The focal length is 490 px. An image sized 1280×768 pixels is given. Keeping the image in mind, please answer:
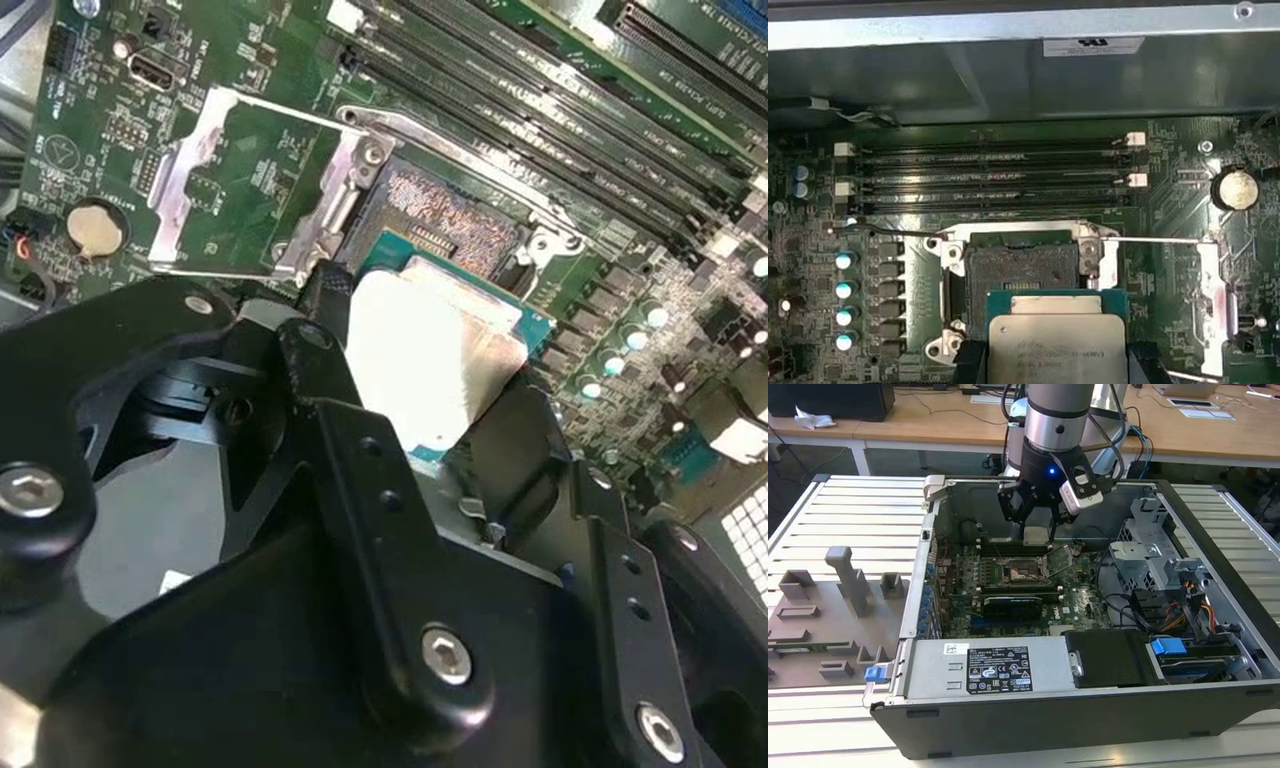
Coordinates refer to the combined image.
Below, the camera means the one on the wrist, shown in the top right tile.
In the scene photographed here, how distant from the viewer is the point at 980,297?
0.253 metres

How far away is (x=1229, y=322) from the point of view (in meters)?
0.202

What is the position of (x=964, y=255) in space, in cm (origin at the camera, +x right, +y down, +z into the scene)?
(-3.1, 3.3, 25.5)

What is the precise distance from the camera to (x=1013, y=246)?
0.834ft

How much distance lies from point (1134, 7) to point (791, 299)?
226 millimetres

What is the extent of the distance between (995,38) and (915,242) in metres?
0.167

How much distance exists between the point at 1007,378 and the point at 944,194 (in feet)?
0.405

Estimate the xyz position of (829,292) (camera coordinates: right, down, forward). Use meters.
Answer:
(-0.103, 0.053, 0.259)

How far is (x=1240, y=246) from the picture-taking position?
0.254m

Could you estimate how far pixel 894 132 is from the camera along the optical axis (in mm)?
260

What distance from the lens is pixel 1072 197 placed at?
255 millimetres

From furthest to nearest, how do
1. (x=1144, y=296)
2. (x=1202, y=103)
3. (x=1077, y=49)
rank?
(x=1144, y=296) > (x=1202, y=103) > (x=1077, y=49)

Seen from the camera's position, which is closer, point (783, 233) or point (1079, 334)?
point (1079, 334)

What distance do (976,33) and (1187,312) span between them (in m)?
0.198

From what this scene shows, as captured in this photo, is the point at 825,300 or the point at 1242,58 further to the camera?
the point at 825,300

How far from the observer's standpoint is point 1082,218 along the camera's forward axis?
256 mm

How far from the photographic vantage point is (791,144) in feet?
0.859
